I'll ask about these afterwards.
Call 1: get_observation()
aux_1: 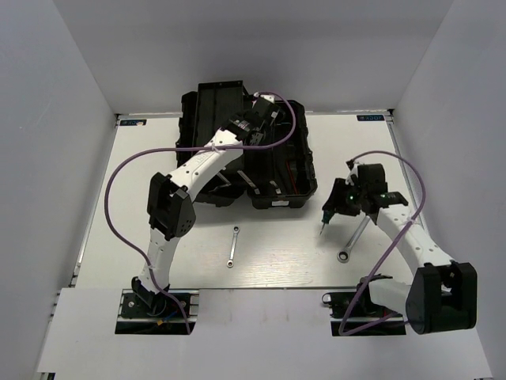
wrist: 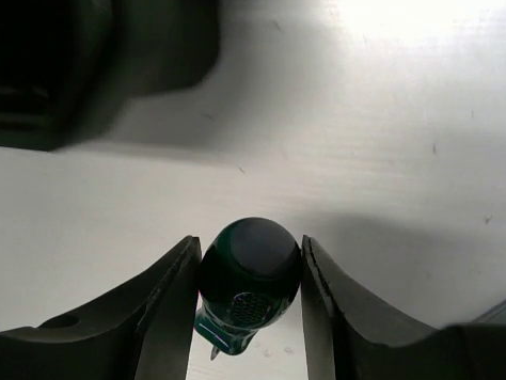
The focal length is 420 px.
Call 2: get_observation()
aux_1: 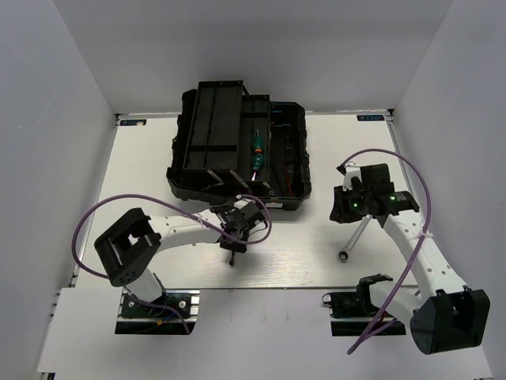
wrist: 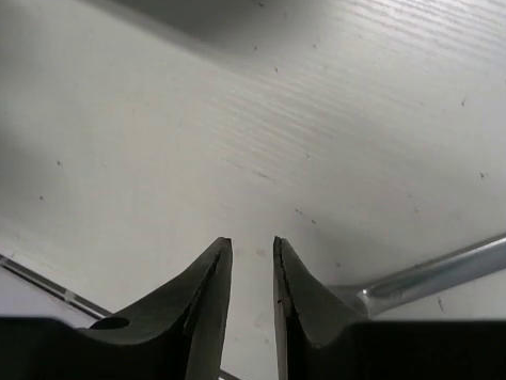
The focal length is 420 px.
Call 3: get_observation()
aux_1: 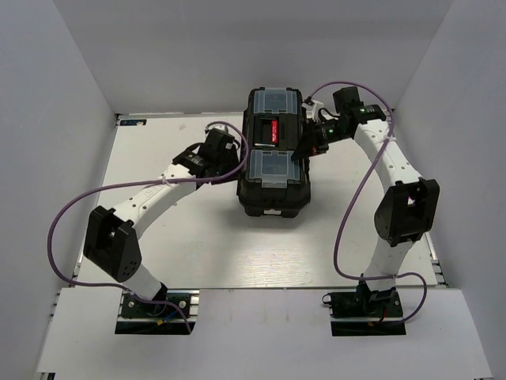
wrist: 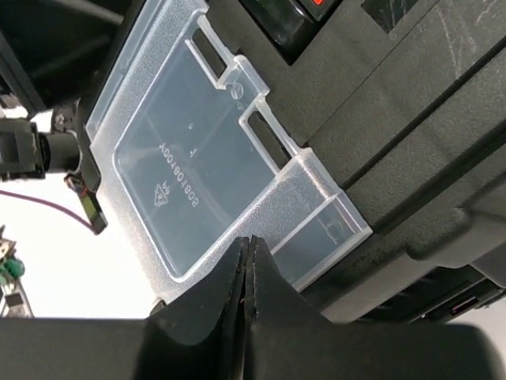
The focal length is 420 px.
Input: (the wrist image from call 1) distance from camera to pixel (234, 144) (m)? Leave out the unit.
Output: 0.236
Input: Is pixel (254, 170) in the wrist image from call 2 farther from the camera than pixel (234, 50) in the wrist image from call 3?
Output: yes
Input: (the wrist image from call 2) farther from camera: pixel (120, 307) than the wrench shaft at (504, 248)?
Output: yes
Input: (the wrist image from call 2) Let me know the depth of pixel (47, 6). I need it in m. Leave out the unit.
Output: 0.269
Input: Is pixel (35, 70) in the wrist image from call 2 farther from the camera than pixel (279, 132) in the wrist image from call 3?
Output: yes
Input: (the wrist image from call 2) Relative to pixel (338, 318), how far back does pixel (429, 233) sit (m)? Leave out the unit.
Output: 0.160
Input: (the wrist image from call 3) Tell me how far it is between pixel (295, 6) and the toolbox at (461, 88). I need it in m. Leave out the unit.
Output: 0.065
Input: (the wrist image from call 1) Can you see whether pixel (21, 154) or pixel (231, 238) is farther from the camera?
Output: pixel (21, 154)
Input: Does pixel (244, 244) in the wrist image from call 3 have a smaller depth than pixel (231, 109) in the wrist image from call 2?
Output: yes
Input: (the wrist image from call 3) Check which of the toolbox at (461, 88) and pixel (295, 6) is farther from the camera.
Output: pixel (295, 6)
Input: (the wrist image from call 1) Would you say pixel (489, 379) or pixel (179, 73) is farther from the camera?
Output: pixel (179, 73)
